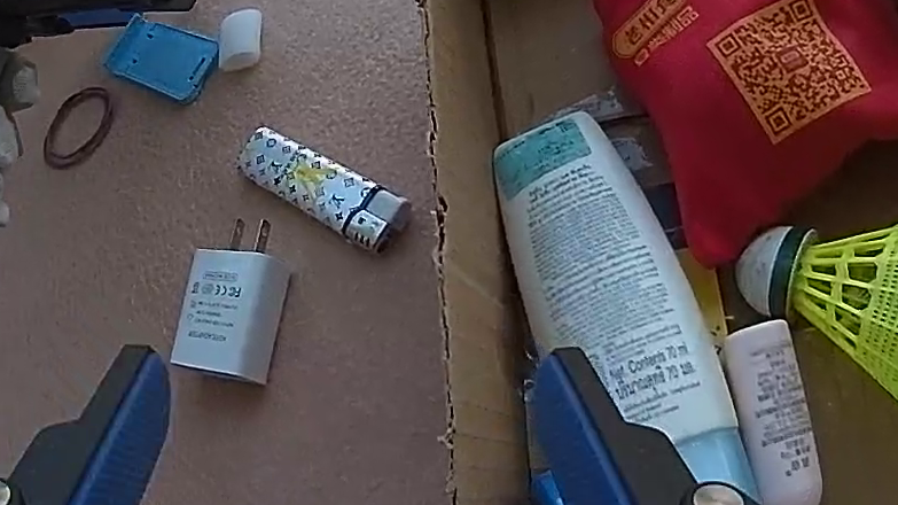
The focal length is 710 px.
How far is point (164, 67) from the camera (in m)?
0.366
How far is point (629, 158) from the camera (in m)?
0.227
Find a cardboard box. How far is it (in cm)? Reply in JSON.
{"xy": [450, 23], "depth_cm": 23.4}
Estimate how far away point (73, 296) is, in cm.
33.0
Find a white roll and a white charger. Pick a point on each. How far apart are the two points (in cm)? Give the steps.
White roll: at (240, 40), depth ≈ 33.8 cm
White charger: at (228, 316), depth ≈ 25.4 cm
Gap in the image plane ≈ 11.8 cm
Depth gap = 33.8 - 25.4 = 8.4 cm
Straight-line distance = √(gap in the image plane² + depth gap²) = √(11.8² + 8.4²) = 14.5 cm
